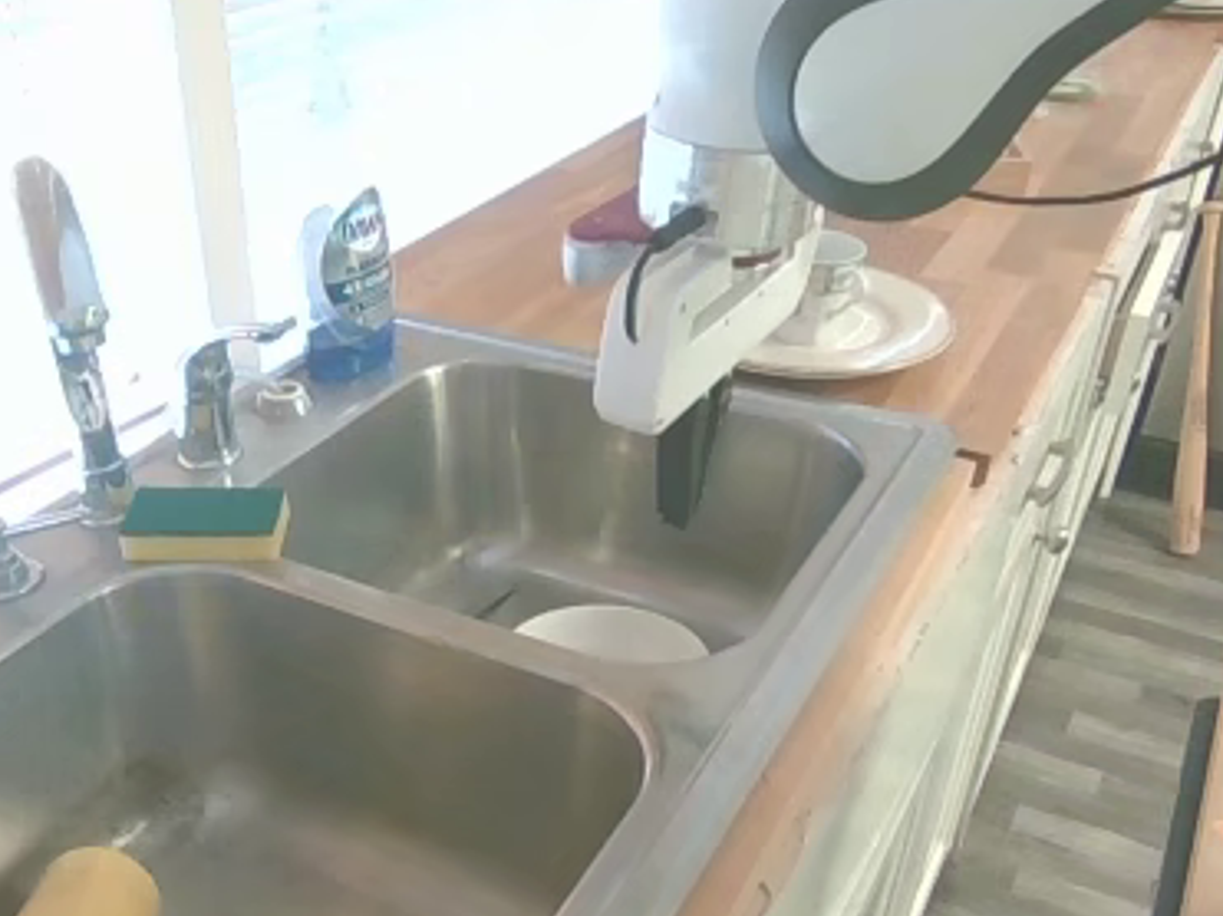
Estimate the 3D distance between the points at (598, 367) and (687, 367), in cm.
4.7
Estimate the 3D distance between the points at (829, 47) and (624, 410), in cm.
19.4
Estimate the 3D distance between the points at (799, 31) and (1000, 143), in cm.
8.5
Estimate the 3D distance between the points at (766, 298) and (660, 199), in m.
0.105
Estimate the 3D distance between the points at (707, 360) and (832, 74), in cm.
19.2
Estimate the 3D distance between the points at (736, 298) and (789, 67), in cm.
18.3
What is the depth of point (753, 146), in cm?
59.4
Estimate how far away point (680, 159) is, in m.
0.610
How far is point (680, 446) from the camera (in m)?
0.709
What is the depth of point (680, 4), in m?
0.580
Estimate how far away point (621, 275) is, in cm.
60.7
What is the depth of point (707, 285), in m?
0.620
